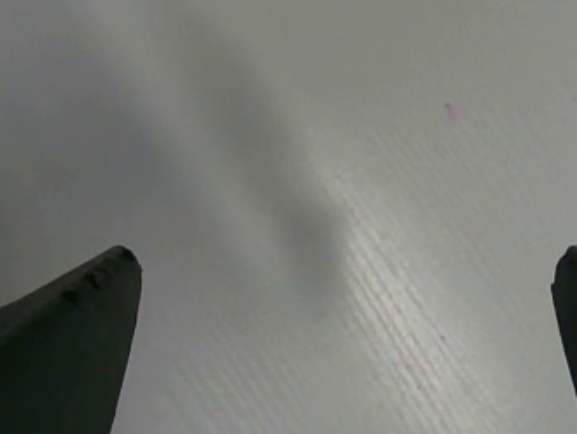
how far away is the spot at <250, 37> from the camera in this shot
31.0 cm, roughly.
Is the spot at <444, 58> or is the spot at <98, 412> the farther one from the camera?
The spot at <444, 58> is more distant.
What is the direct line distance between the spot at <444, 58> and the spot at <95, 165>?
Looks like 16.6 cm.
the depth at the spot at <569, 198>?
32.3 cm from the camera.
If you measured straight from the spot at <250, 37> to the spot at <569, 198> with a ruler, what would you get?
About 17.0 cm, straight-line.
Depth of the spot at <95, 165> from the viewer?
Close to 30.8 cm.
